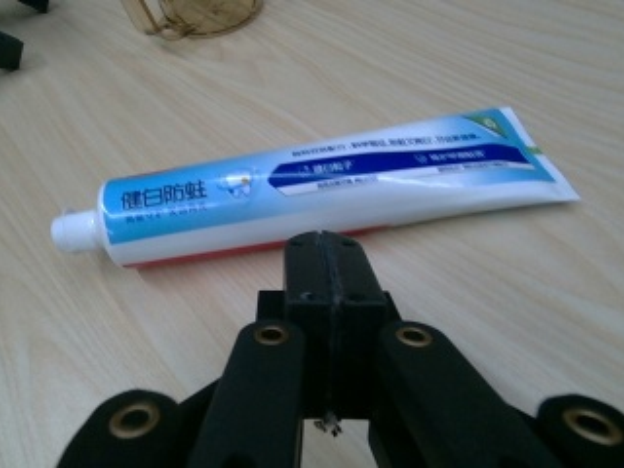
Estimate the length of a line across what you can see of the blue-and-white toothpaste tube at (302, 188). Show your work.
Real size ~ 20.8 cm
Edges: (50, 227), (538, 153)
Size in the image = sqrt((538 - 50)**2 + (227 - 153)**2) = 494 px
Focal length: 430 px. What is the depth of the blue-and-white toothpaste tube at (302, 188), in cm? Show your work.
Depth = focal length * real size / size in the image = 430 * 20.8 / 494 = 18.1 cm
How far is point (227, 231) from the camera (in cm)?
16.4
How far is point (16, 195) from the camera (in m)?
0.226
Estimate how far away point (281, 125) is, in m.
0.227
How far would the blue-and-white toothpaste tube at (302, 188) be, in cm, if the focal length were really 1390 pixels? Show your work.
Depth = focal length * real size / size in the image = 1390 * 20.8 / 494 = 58.5 cm
